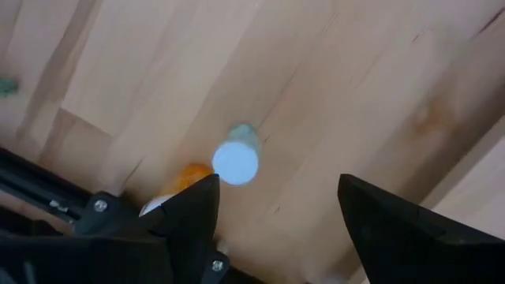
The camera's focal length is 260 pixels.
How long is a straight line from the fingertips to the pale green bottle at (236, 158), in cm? 4.7 centimetres away.
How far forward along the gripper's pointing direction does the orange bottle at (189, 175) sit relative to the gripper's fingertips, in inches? The orange bottle at (189, 175): 3.3 inches.
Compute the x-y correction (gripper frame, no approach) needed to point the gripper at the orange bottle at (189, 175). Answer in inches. You'd move 2.4 inches left and 1.4 inches down.
